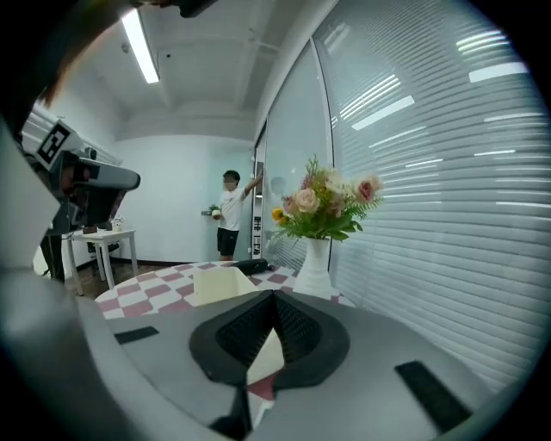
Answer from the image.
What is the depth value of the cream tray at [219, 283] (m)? 0.33 m
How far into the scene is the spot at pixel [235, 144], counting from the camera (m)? 2.17 m
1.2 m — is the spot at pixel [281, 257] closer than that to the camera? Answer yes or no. yes
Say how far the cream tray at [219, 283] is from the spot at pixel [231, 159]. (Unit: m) 2.38 m
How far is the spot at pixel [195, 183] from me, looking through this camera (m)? 2.00 m
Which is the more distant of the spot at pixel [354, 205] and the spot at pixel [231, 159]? the spot at pixel [231, 159]
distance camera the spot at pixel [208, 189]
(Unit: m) 2.08 m
